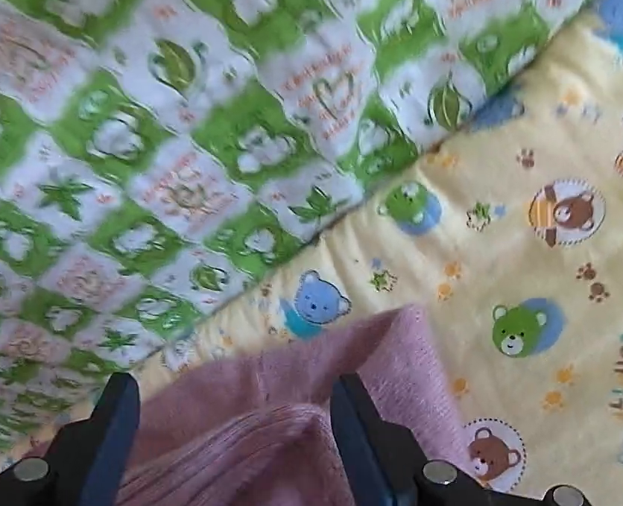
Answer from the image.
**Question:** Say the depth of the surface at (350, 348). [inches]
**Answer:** 7.3 in from the camera.

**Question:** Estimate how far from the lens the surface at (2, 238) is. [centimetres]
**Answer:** Somewhere near 19.2 cm.

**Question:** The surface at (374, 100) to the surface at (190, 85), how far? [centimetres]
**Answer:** Looks like 7.8 cm.

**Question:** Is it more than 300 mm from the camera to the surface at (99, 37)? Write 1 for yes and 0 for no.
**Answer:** 0

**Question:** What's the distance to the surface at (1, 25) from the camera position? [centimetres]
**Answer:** That's 12.5 cm.

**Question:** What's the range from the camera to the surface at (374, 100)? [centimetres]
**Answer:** Close to 19.1 cm.

